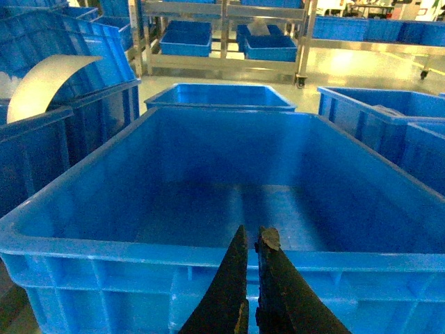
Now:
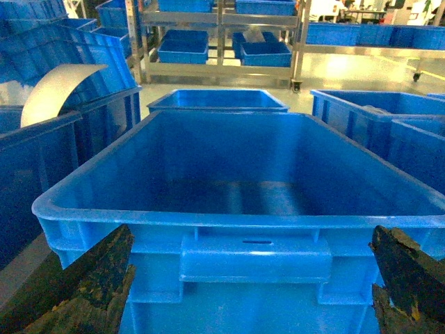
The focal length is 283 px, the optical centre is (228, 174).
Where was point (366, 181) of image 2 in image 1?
[385, 196]
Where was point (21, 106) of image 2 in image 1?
[8, 99]
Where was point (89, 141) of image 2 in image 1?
[82, 138]
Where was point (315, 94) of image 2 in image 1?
[322, 92]
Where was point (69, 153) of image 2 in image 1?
[59, 151]
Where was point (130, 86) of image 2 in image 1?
[128, 79]
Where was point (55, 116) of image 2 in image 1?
[43, 112]
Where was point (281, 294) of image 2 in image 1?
out of view
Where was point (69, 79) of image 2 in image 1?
[60, 71]
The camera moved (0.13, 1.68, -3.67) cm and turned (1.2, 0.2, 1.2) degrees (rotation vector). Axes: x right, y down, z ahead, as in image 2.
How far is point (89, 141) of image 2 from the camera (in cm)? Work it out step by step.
In image 1: (82, 138)
Lens distortion: small
Without the rotation = (82, 138) rotated by (-1.2, -0.2, -1.2) degrees = (80, 147)
Disparity in x = 80 - 89 = -9 px, too small to triangulate
Depth ≈ 59.9 cm
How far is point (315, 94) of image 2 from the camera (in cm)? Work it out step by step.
In image 1: (322, 92)
Lens distortion: small
Without the rotation = (322, 92) rotated by (-1.2, -0.2, -1.2) degrees = (319, 97)
Disparity in x = 319 - 315 = 4 px, too small to triangulate
Depth ≈ 93.7 cm
